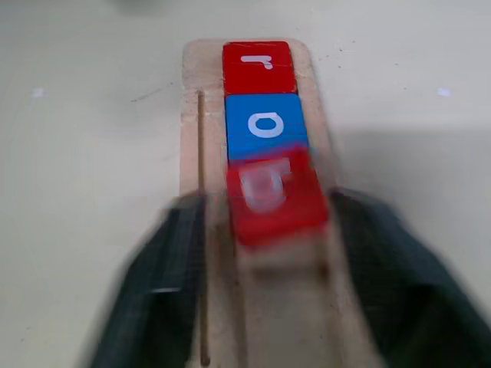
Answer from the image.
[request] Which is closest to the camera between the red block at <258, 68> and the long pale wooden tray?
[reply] the long pale wooden tray
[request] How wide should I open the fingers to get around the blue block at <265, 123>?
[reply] 0.031 m
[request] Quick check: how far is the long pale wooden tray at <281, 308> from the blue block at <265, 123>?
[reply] 0.070 m
